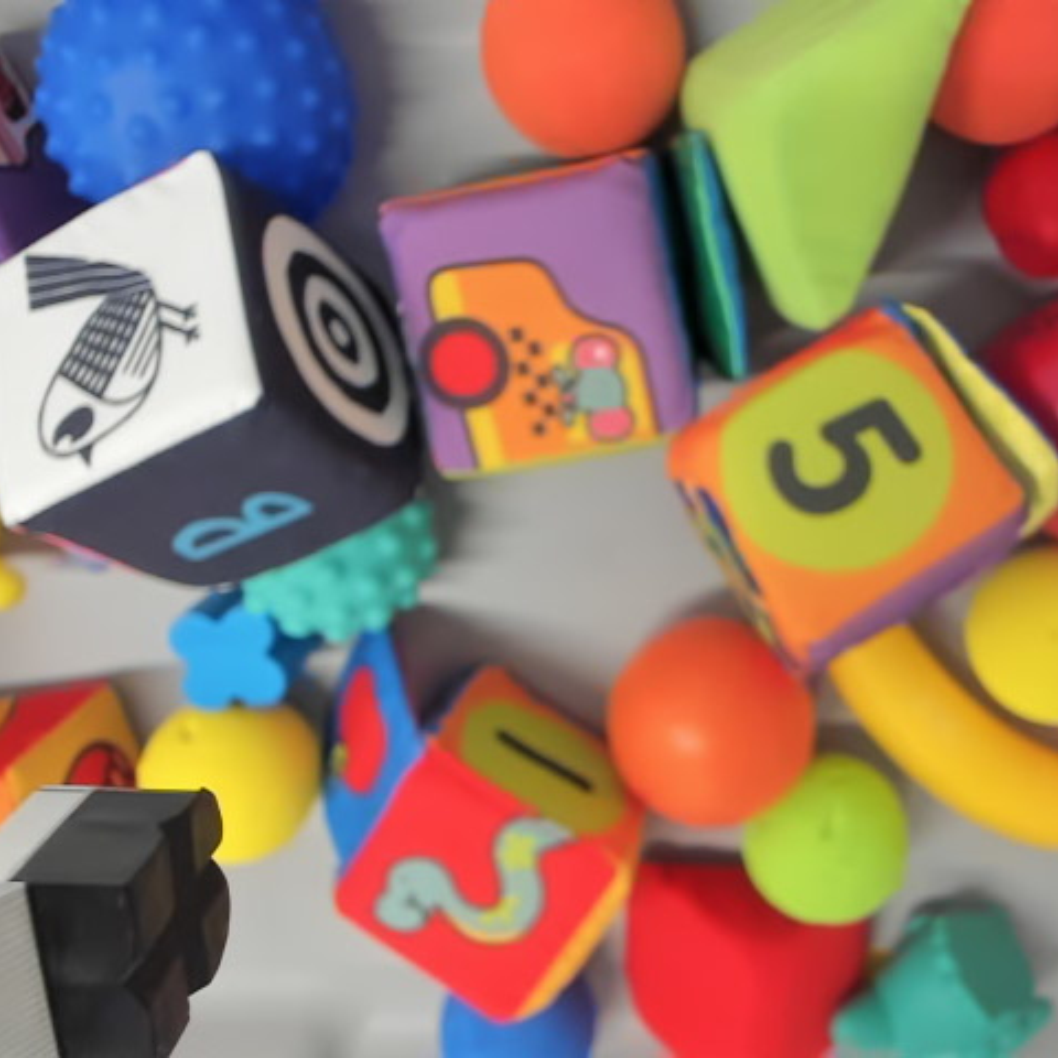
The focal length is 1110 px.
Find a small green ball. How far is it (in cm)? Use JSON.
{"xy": [836, 838], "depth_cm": 38.7}
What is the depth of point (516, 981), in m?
0.38
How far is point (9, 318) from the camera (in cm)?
29.6
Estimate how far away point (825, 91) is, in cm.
28.9
